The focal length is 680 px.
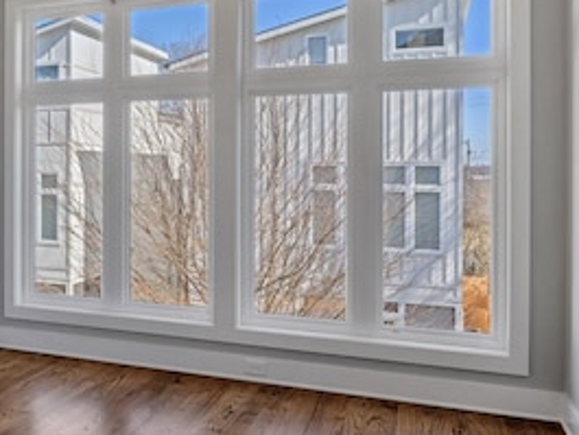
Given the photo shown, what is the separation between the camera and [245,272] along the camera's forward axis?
13.6ft

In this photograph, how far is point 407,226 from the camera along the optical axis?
3.97 meters

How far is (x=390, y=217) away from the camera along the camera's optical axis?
3974mm

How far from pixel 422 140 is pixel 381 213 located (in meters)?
0.45

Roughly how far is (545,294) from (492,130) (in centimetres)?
86

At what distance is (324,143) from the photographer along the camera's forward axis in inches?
159

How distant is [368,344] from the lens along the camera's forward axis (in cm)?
395

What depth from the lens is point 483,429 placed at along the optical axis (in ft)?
11.8

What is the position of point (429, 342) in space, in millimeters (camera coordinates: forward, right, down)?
(3975, 704, 657)

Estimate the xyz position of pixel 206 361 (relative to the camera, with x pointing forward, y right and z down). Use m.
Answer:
(4.16, -0.51, 0.86)

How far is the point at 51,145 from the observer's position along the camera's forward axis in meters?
4.41

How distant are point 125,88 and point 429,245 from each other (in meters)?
2.04

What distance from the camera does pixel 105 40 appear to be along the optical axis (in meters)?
4.28

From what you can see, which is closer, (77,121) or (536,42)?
(536,42)

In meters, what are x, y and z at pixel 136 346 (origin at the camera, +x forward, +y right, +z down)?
(4.24, -0.97, 0.81)

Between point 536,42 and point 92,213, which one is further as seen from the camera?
point 92,213

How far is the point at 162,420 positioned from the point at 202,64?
2090mm

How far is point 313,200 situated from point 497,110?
3.44ft

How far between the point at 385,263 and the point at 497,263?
0.54 meters

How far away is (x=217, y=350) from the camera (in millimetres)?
4147
